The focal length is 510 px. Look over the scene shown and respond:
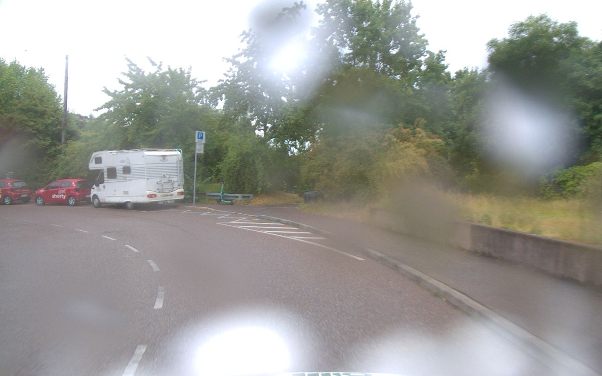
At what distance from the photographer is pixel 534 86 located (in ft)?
83.8

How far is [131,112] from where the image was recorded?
1266 inches

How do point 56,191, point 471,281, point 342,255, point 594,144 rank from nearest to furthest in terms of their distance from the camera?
point 471,281
point 342,255
point 594,144
point 56,191

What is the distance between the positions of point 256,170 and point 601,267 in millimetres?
22518

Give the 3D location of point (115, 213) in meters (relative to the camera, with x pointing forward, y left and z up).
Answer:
(25.13, 9.46, -1.34)

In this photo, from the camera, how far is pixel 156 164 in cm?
2541

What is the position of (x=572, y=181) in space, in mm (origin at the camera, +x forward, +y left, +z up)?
(22525, -11884, 146)

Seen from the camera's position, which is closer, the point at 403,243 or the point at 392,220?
the point at 403,243

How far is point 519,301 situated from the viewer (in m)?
5.89

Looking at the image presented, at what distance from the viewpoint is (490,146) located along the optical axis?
2919 cm

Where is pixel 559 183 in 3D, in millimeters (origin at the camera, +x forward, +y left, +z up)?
(23717, -11866, 57)

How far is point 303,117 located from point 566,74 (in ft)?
41.9

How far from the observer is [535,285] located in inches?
270

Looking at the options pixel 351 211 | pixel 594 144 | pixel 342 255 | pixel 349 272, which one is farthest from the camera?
pixel 594 144

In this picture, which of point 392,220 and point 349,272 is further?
point 392,220

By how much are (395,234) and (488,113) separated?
1650cm

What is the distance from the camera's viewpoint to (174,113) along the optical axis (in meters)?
29.9

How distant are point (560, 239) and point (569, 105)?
17.3m

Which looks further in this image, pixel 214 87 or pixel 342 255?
pixel 214 87

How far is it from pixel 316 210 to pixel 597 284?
14400 mm

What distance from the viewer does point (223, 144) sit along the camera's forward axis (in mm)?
31456

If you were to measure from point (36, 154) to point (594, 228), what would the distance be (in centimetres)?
3699

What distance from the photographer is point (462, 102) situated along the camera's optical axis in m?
28.0
